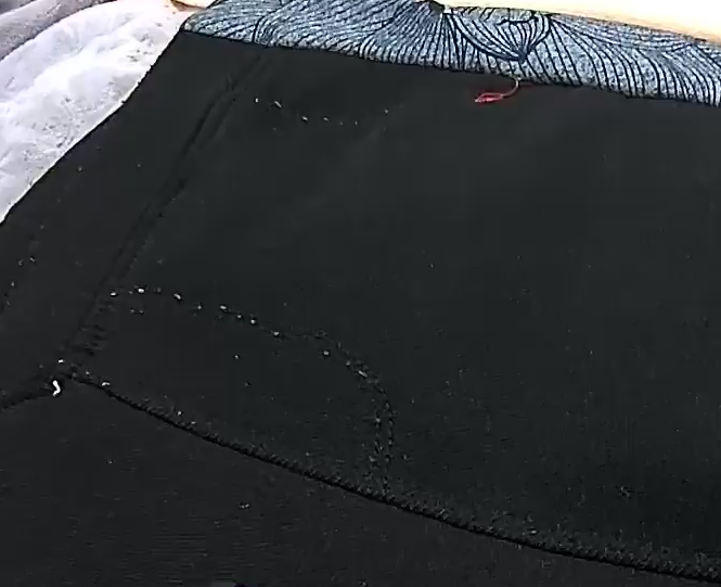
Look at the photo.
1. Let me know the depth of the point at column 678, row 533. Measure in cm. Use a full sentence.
The estimated depth of the point at column 678, row 533 from the camera is 10.8 cm.
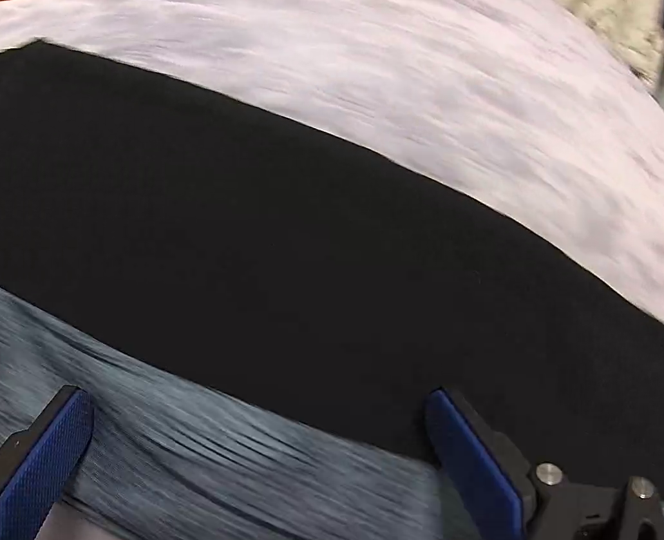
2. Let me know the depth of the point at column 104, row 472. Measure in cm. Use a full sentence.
The estimated depth of the point at column 104, row 472 from the camera is 8.4 cm.
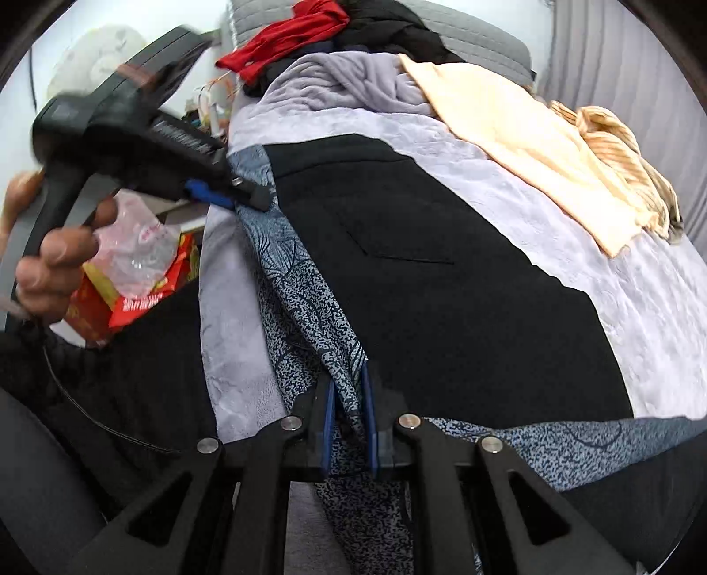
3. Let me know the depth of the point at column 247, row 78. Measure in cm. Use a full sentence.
The estimated depth of the point at column 247, row 78 from the camera is 50.0 cm.
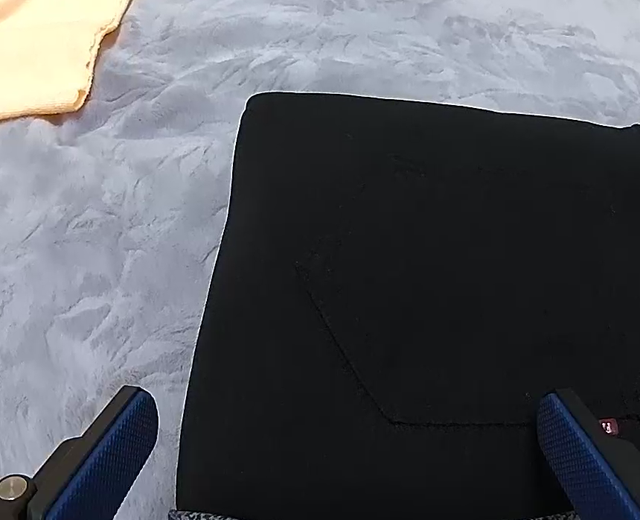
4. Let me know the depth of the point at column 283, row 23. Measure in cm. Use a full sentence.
The estimated depth of the point at column 283, row 23 from the camera is 28.6 cm.
